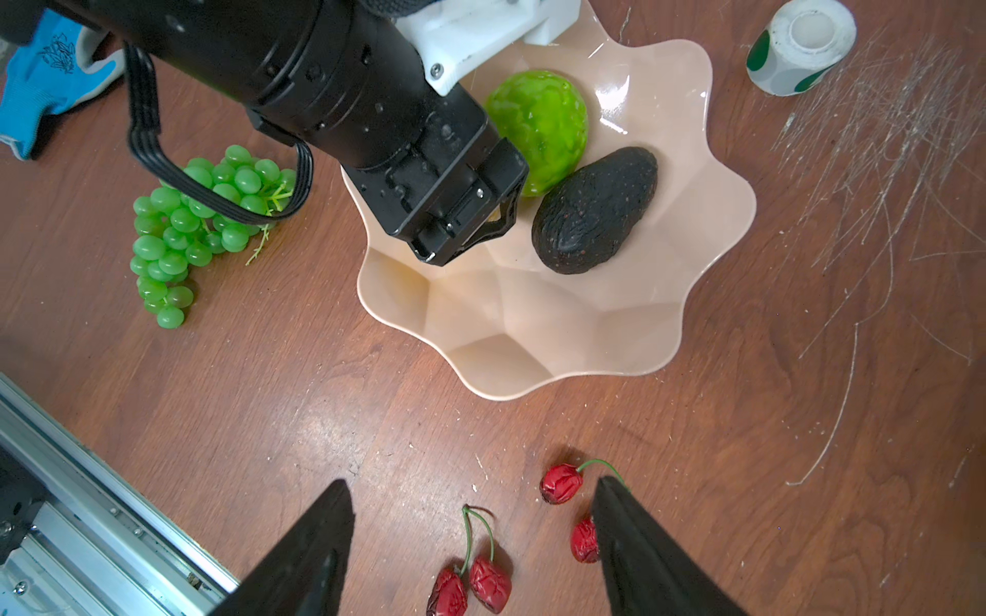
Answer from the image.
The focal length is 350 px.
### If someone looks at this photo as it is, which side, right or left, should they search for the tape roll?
Right

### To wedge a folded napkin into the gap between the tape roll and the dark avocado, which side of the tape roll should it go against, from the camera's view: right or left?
Left

